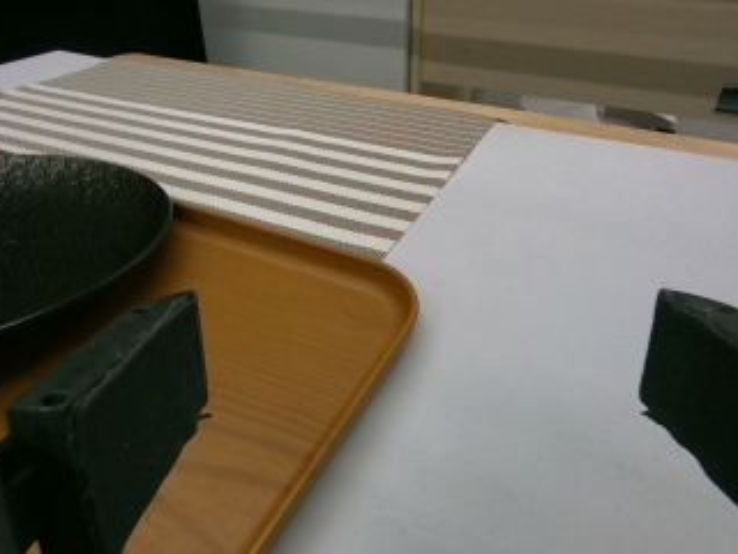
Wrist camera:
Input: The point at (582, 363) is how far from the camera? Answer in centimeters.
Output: 19.8 centimeters
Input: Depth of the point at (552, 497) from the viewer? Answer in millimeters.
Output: 154 millimeters
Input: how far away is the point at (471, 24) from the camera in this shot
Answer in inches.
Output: 52.8 inches
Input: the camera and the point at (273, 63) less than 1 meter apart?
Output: Nope
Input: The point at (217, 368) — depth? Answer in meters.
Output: 0.196 meters
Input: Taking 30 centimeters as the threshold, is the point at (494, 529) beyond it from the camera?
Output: Nope
